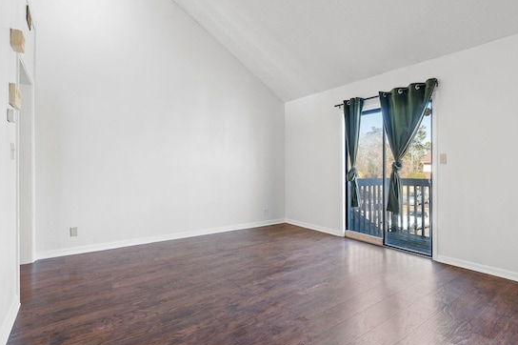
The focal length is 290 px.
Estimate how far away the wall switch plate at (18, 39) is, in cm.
209.6
